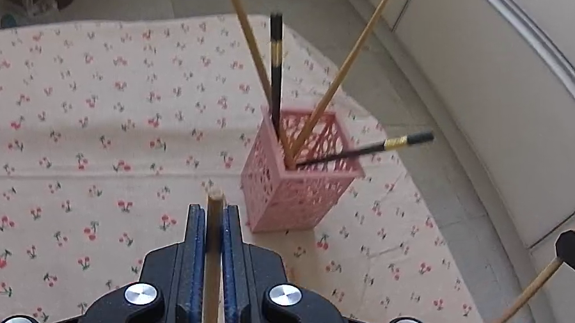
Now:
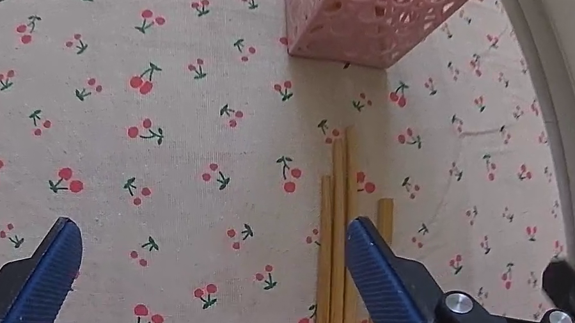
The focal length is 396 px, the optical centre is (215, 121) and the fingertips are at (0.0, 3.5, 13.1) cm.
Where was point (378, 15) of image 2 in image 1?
[300, 204]
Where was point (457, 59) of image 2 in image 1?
[362, 209]
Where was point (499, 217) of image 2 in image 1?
[408, 300]
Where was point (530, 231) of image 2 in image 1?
[437, 303]
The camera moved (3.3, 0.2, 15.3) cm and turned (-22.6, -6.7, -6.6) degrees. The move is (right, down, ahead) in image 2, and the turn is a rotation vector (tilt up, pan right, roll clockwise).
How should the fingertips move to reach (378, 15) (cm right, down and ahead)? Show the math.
In image 1: (300, 204)
Lens distortion: too large to triangulate
Depth by eye ≈ 17.5 cm
Right of the camera ≈ 7.9 cm
Down from the camera ≈ -5.1 cm
Offset = (right, down, depth) - fingertips = (7.9, -5.1, 17.5) - (0.0, 3.5, 13.1) = (7.9, -8.6, 4.4) cm
Between the fingers? no
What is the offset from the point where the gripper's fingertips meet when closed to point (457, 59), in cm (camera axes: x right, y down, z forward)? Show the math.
In image 1: (362, 209)
Lens distortion: too large to triangulate
Depth by eye ≈ 24.2 cm
Right of the camera ≈ 17.3 cm
Down from the camera ≈ -4.4 cm
Offset = (right, down, depth) - fingertips = (17.3, -4.4, 24.2) - (0.0, 3.5, 13.1) = (17.3, -7.9, 11.1) cm
Between the fingers? no
